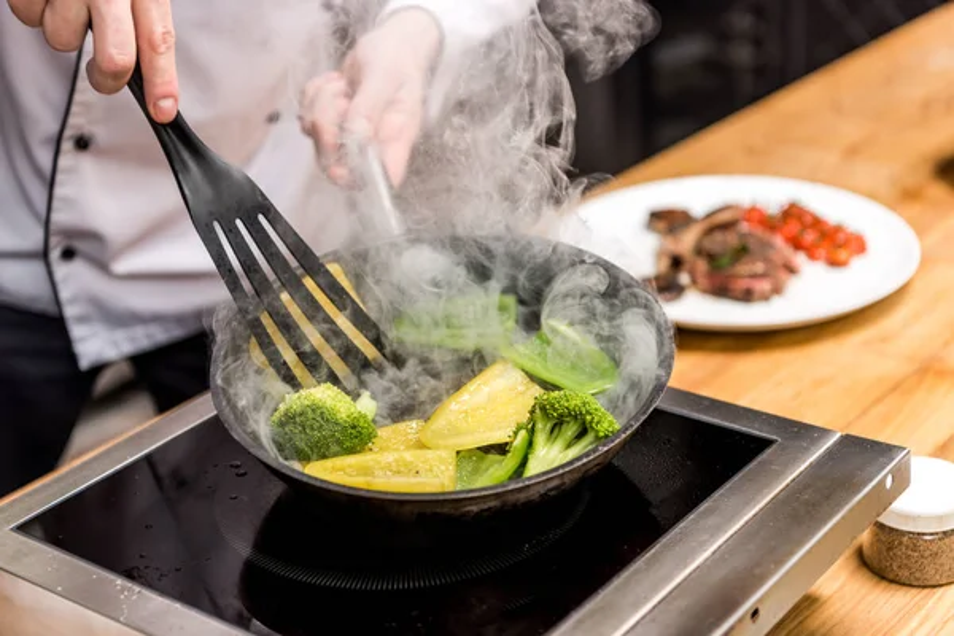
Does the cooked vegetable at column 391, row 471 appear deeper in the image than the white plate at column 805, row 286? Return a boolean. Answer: false
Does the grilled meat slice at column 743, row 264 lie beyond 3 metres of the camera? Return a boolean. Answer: false
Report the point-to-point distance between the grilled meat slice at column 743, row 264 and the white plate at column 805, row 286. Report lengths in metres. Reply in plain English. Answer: About 0.06 metres apart.
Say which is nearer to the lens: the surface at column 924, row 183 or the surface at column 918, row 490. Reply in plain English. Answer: Should be the surface at column 918, row 490.
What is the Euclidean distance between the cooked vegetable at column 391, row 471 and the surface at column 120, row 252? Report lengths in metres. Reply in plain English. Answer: Roughly 0.55 metres.
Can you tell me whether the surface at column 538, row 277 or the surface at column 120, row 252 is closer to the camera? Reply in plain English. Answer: I'd say the surface at column 538, row 277.
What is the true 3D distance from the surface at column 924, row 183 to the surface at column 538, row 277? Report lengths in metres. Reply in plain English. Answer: Somewhere around 0.57 metres.
